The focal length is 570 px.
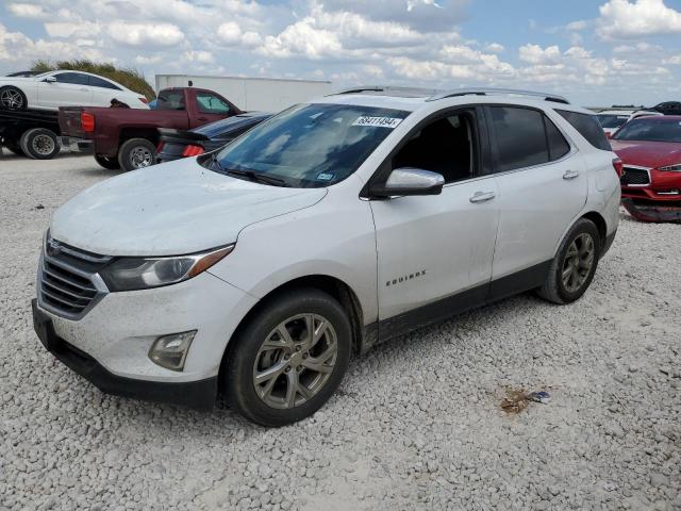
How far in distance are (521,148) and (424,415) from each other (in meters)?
2.15

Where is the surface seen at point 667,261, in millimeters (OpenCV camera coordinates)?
(3676, 66, 6391)

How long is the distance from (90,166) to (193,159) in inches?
406

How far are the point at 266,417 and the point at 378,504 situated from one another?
0.73 meters

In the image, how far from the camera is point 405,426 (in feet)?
10.4

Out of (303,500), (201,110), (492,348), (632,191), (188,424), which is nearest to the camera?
(303,500)

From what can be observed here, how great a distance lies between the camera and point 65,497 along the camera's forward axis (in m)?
2.57

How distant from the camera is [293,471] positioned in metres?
2.79

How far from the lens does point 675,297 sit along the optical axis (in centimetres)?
525

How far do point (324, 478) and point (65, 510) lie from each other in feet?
3.79

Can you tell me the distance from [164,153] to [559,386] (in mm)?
6092

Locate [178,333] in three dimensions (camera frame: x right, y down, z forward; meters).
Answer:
(-0.74, 0.36, 2.59)

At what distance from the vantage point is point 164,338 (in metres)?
2.60

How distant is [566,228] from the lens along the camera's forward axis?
14.9ft

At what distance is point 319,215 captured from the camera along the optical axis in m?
2.98

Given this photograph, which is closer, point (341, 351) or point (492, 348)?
point (341, 351)

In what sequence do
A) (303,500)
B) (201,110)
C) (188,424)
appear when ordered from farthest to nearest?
(201,110)
(188,424)
(303,500)

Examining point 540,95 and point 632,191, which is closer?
point 540,95

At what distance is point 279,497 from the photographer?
262 centimetres

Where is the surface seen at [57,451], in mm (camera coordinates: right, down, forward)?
(-1423, 989, 2865)

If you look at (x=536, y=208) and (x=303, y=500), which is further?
(x=536, y=208)

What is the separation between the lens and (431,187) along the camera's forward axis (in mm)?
3145

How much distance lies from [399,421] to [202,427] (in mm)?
1090
